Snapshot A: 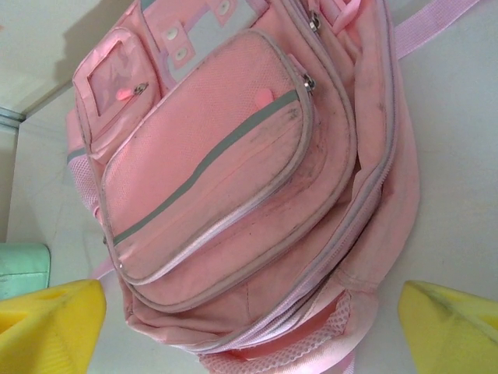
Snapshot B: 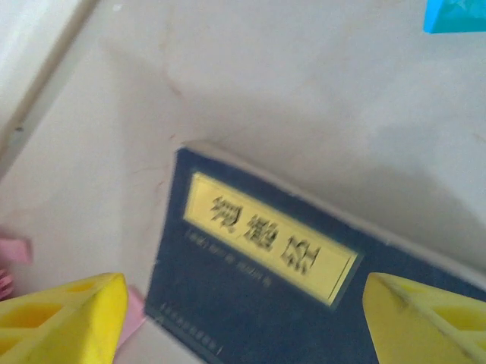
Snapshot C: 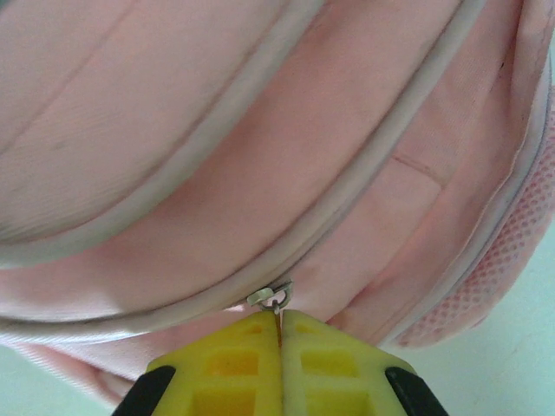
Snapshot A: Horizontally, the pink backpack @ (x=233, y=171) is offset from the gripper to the left.
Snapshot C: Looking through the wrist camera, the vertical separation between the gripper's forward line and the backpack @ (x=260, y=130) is 1.9 inches up.
